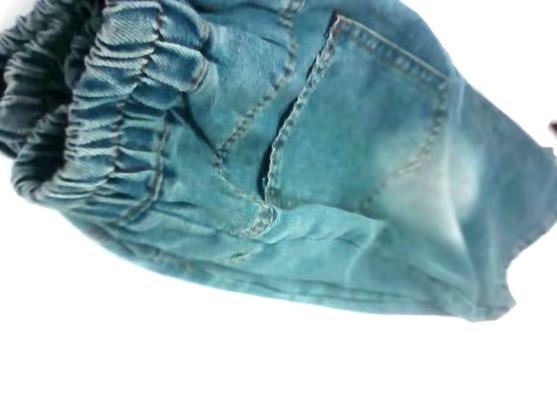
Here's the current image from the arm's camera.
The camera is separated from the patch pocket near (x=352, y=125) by 13 inches.
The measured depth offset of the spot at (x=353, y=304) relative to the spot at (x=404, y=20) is 3 inches.
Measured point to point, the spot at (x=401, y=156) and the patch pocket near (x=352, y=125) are 2 inches apart.
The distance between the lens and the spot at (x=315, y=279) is 15 inches.
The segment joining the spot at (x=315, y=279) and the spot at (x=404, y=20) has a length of 7 inches.
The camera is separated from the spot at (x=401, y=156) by 14 inches.
